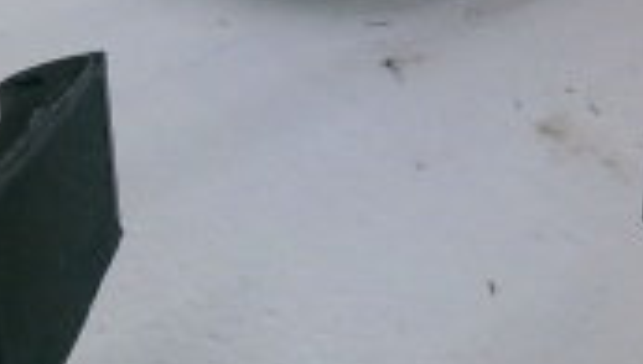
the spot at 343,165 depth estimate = 0.205 metres
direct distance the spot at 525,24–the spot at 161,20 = 0.116 metres
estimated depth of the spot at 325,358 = 0.165 metres
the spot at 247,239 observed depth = 0.188 metres
